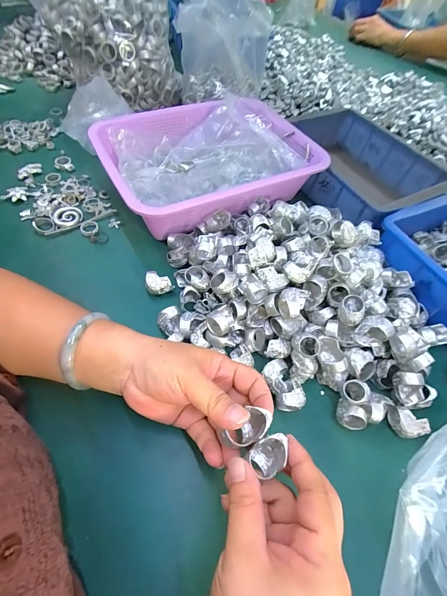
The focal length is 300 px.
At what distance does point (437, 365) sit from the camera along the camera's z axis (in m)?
0.354

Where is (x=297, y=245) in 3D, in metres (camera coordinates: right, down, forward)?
(0.082, -0.060, 0.340)

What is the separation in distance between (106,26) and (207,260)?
1.311 feet

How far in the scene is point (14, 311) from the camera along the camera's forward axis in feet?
0.807

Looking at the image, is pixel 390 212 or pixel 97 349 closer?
pixel 97 349

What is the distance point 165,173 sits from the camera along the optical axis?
1.443 feet

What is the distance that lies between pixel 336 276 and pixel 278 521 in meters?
0.225

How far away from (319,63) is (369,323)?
794 millimetres

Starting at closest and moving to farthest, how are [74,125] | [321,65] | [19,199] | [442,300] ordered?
[442,300] → [19,199] → [74,125] → [321,65]

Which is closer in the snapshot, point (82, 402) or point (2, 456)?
point (2, 456)

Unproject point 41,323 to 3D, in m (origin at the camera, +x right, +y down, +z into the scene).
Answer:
(-0.160, 0.022, 0.249)

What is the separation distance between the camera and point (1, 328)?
9.48 inches

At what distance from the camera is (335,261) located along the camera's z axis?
0.320 meters

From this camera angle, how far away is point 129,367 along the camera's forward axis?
0.769 ft

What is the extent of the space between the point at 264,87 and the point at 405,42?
51.3cm

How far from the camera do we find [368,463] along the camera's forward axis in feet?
0.965

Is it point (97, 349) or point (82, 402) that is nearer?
point (97, 349)

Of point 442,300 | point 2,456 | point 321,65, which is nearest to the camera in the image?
point 2,456

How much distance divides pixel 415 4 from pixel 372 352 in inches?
91.01

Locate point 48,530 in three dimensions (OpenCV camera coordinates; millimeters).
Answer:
(-106, 139, 175)

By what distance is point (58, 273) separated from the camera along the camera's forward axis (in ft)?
1.166

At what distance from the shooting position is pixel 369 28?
917 millimetres

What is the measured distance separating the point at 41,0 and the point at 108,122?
9.16 inches
